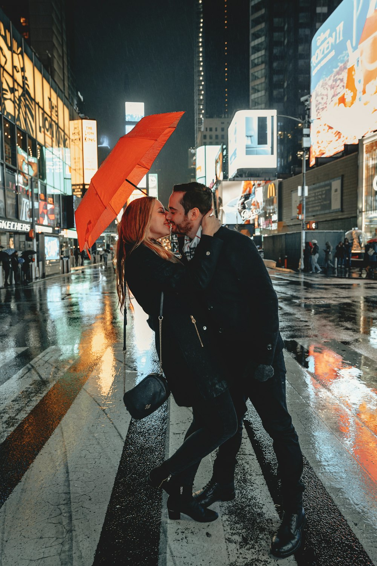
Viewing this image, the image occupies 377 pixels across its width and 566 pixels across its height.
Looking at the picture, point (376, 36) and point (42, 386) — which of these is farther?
point (376, 36)

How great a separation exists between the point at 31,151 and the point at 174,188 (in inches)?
1217

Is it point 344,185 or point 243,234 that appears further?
point 344,185

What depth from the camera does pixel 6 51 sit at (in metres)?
24.7

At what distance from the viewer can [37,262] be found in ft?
86.3

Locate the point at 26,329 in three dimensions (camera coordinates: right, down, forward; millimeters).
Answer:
(-3668, 1063, 9062)

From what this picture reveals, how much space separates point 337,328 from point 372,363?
266 cm

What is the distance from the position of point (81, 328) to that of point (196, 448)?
7194 millimetres

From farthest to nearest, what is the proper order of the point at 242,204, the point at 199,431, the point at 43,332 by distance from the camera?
the point at 242,204, the point at 43,332, the point at 199,431

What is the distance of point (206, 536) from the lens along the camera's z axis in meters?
2.35

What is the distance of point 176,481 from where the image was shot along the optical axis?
8.13 ft

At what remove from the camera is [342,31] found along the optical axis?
122ft

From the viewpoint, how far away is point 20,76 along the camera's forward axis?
89.5 ft

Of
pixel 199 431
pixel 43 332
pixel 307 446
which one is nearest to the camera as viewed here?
pixel 199 431

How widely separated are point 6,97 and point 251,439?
1075 inches

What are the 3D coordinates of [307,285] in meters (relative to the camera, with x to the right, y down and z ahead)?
(5.45, 0.09, 18.27)

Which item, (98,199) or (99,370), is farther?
(99,370)

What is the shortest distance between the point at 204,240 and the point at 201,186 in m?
0.37

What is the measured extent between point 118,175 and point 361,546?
2636 millimetres

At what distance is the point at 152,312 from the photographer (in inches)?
92.7

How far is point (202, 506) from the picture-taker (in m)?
2.58

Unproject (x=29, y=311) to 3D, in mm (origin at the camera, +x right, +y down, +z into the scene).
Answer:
(-4707, 854, 11852)

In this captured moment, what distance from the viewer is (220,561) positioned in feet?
6.99
